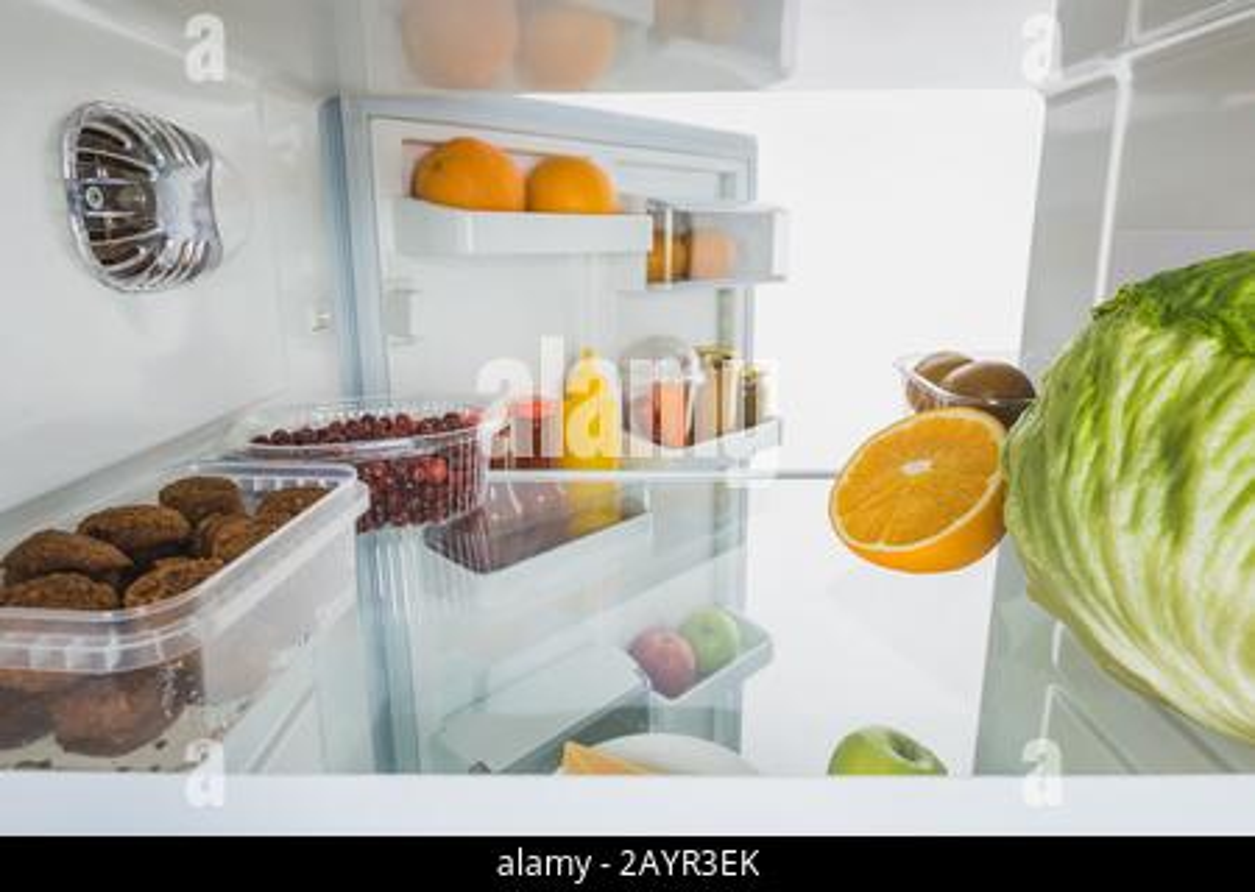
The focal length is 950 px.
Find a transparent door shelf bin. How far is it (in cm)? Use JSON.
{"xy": [511, 232], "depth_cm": 64.7}
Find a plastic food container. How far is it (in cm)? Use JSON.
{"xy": [394, 452], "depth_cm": 55.8}
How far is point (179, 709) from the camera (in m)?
0.349
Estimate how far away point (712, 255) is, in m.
0.821
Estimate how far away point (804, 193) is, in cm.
80.2
